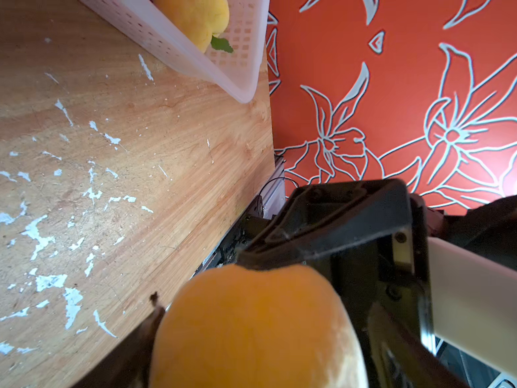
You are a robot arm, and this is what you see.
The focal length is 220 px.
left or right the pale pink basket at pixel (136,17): left
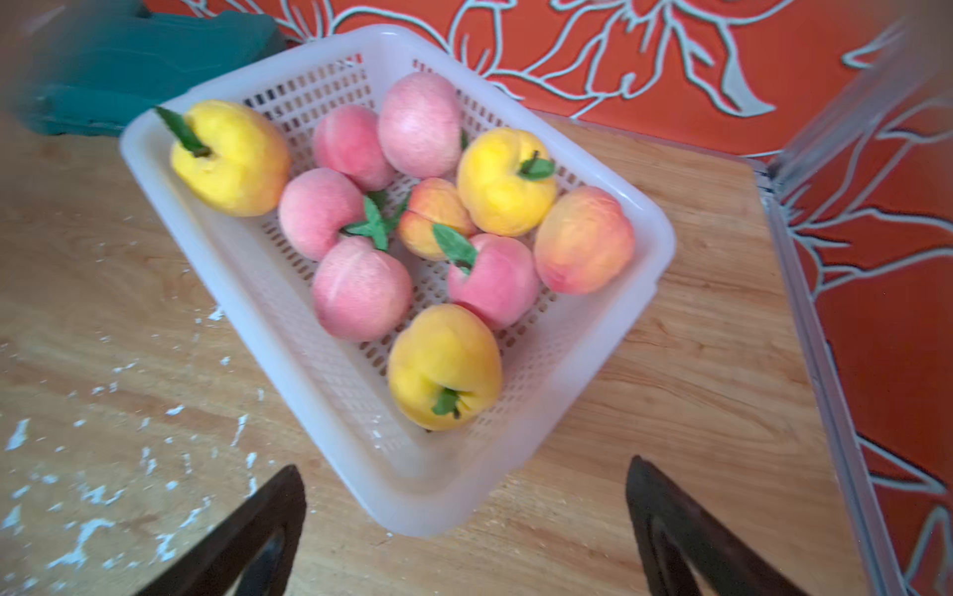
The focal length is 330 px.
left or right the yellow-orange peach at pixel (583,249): right
